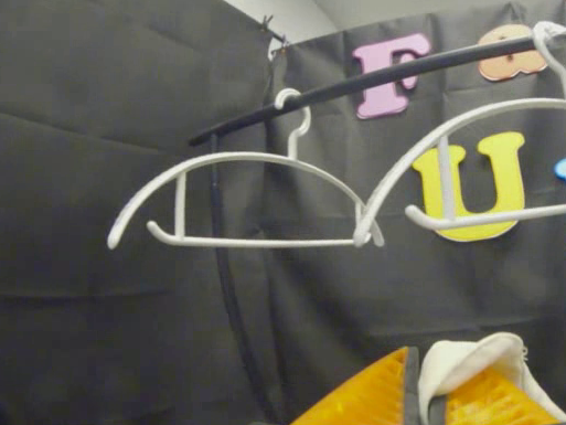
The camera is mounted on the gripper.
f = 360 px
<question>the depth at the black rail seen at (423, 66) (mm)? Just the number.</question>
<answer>301</answer>
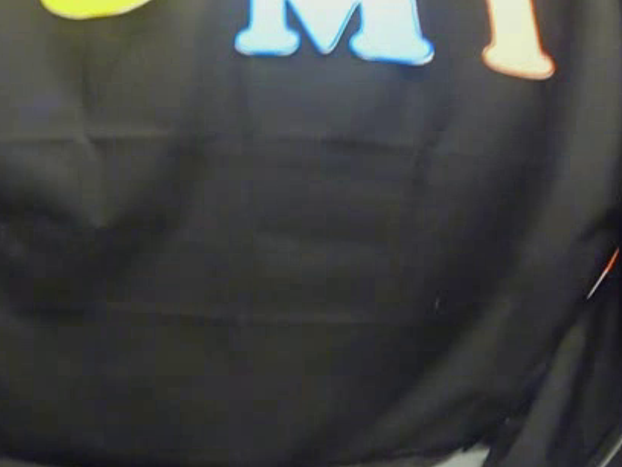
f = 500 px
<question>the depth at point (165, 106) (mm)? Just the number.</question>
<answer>746</answer>
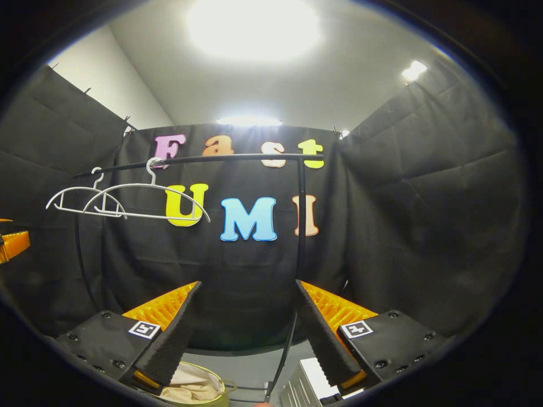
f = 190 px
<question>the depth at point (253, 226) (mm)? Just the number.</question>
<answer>1055</answer>
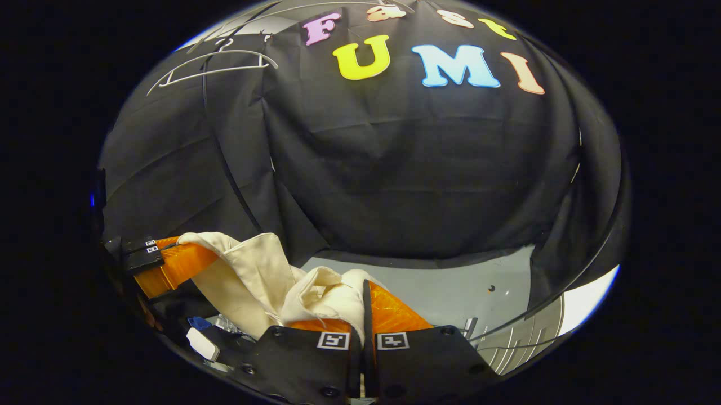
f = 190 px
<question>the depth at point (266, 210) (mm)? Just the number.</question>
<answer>928</answer>
